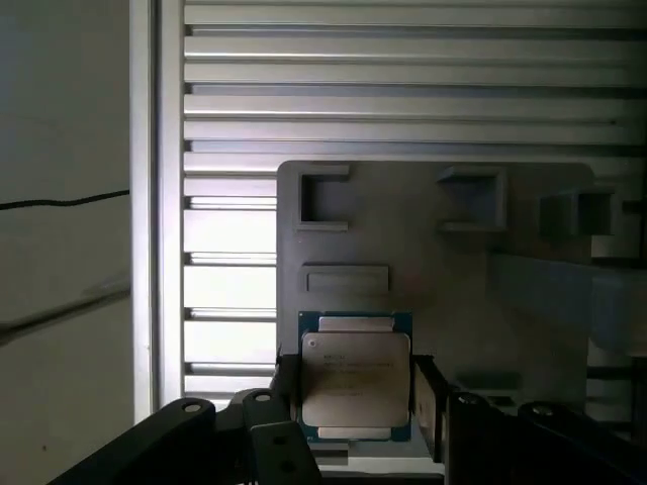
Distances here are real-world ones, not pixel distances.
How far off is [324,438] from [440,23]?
0.883ft

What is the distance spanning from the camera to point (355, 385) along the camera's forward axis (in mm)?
156

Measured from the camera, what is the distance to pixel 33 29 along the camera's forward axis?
1.089 metres

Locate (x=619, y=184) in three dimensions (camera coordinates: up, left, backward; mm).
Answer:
(44, -206, -277)

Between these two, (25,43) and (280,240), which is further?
(25,43)

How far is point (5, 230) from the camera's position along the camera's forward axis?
1.110 metres

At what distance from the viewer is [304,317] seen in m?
0.164

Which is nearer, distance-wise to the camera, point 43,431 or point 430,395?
point 430,395

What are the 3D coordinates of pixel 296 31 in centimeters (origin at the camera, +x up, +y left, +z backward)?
(14.9, 1.9, -27.4)

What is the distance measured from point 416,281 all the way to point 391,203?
2.20 inches

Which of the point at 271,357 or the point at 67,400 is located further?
the point at 67,400

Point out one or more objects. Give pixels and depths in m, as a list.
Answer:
- cpu (354, 379): 0.156 m

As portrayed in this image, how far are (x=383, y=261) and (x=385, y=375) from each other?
0.126 m

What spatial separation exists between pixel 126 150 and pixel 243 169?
982mm

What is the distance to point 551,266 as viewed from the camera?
0.620 ft

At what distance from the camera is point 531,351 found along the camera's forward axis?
278 millimetres

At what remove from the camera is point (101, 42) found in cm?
108.9

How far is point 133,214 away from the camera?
280 mm
